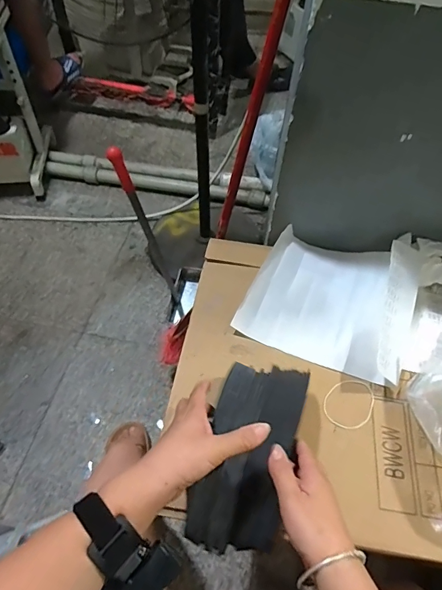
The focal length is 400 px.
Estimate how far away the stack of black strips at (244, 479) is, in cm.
44.4
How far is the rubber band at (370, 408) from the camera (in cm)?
53.4
